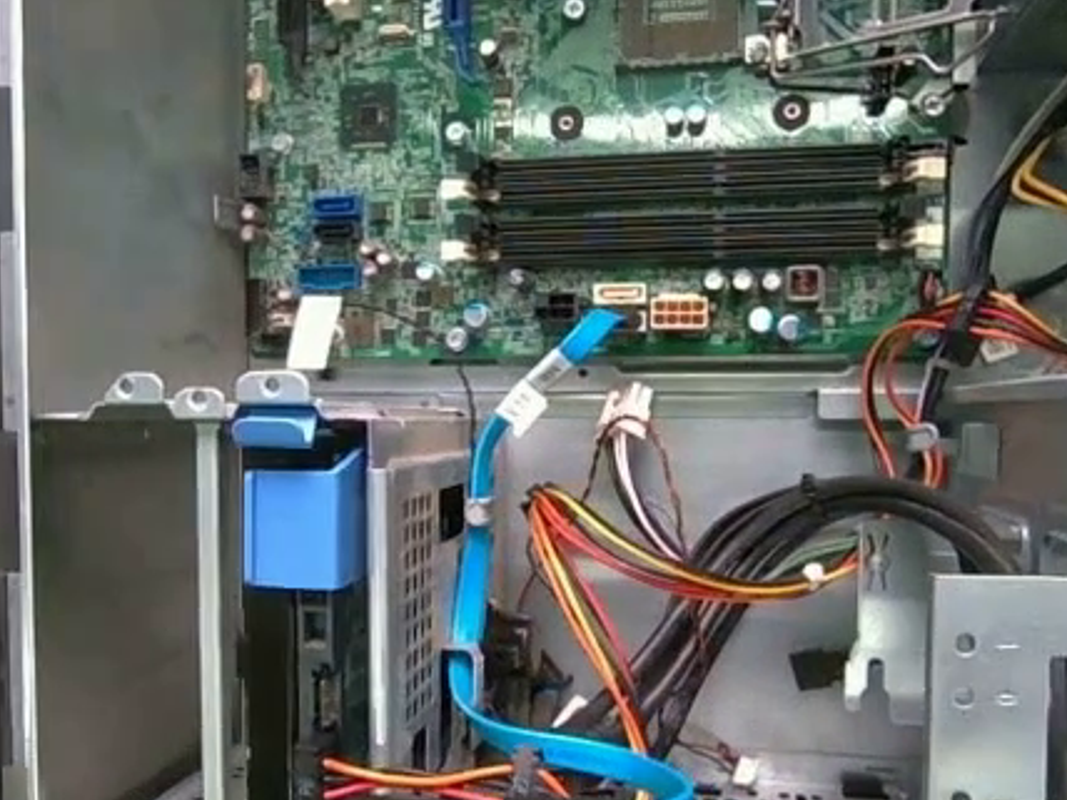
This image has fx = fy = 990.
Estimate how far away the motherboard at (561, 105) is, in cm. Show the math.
True size ≈ 24.1 cm
Edge pixels: (248, 105), (946, 105)
Apparent size = 946 − 248 = 698 px
Distance from the camera = focal length × true size / apparent size = 990 × 24.1 / 698 = 34.2 cm
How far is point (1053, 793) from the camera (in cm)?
18.3
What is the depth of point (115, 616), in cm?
29.2
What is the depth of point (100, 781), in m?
0.277
